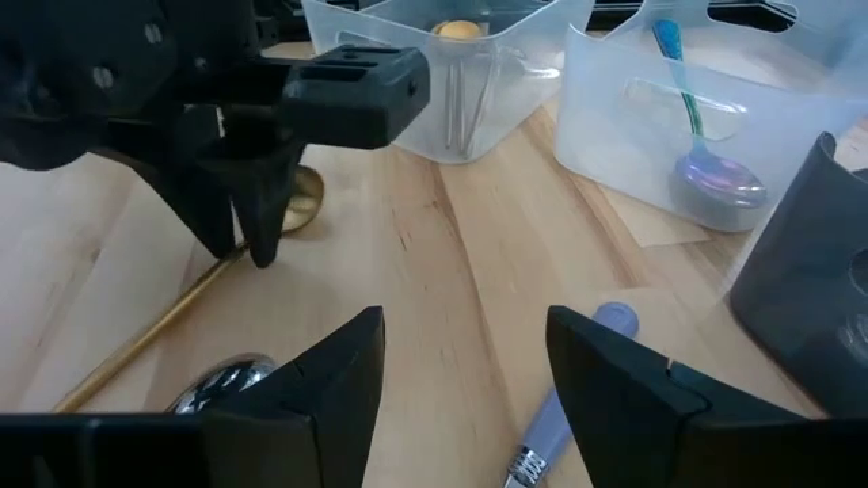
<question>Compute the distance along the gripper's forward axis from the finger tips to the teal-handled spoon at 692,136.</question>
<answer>129 millimetres</answer>
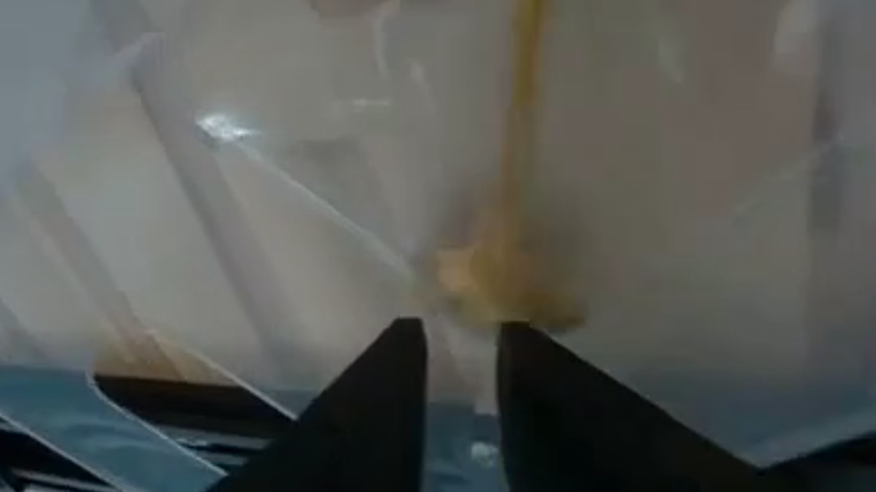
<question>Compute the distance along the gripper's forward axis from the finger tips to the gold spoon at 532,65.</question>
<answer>52 millimetres</answer>
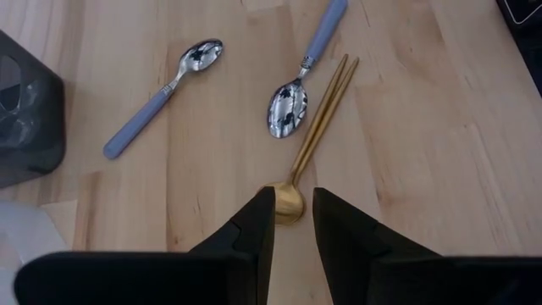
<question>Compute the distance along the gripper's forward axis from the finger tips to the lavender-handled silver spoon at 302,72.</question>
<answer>181 millimetres</answer>
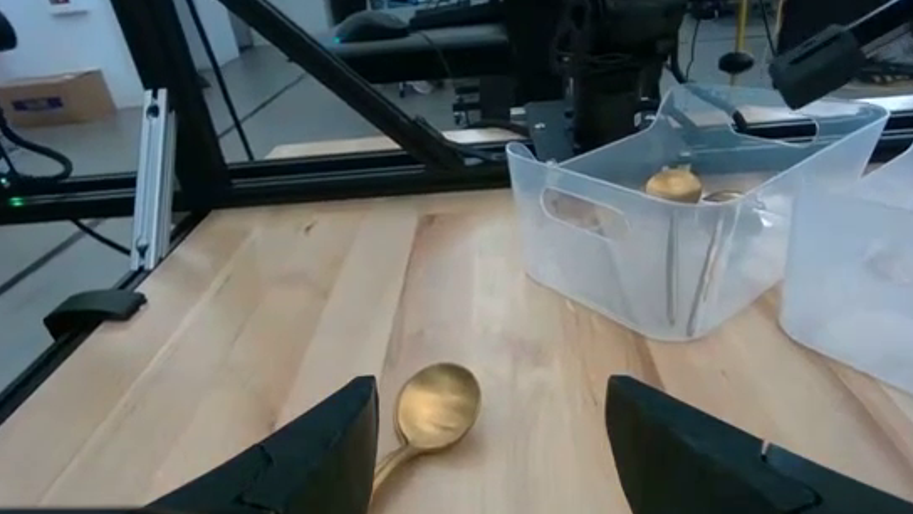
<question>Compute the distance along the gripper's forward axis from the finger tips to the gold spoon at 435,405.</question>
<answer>106 millimetres</answer>
